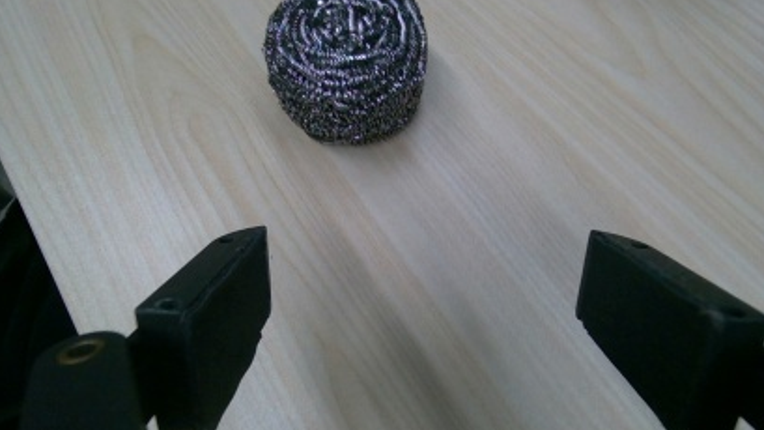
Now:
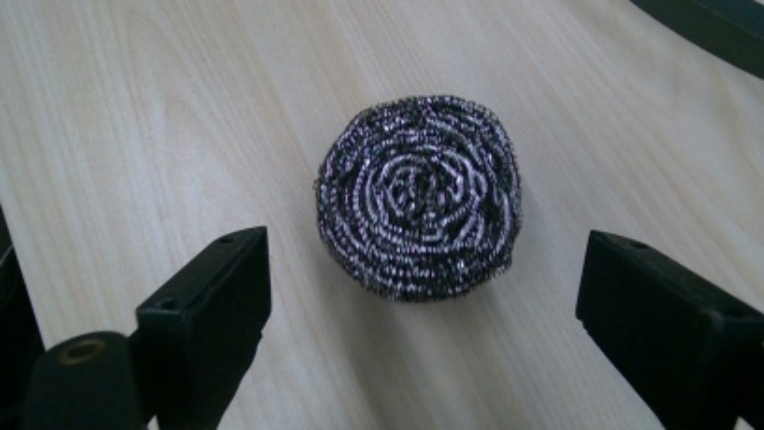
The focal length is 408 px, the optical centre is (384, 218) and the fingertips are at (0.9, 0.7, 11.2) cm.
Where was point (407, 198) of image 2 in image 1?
[333, 26]
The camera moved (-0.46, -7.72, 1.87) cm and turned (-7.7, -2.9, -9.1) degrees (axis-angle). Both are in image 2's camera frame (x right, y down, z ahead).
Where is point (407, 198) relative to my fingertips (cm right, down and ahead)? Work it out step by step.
Match in image 1: (333, 26)
Lens distortion: small
Without the rotation = (333, 26) rotated by (7.7, 2.9, 9.1) degrees = (388, -50)
Shift in y = -50 − 198 = -248 px
Pixels from centre = -50 − 218 = -268 px
Depth = (focal length × move down − pixels from centre × move ahead) ÷ shift = (408 × (-7.72) − (-268) × 1.87) ÷ (-248) = (-3149.76 − (-501.16)) ÷ (-248) = -2648.6 ÷ (-248) = 10.7 cm
Right of the camera = (x − centre x) × depth ÷ focal length = (407 − 384) × 10.7 ÷ 408 = 0.6 cm
Down from the camera = (y − centre y) × depth ÷ focal length = (198 − 218) × 10.7 ÷ 408 = -0.5 cm
From the fingertips = (right, down, depth) − fingertips = (0.6, -0.5, 10.7) − (0.9, 0.7, 11.2) = (-0.3, -1.2, -0.5) cm
Between the fingers? maybe
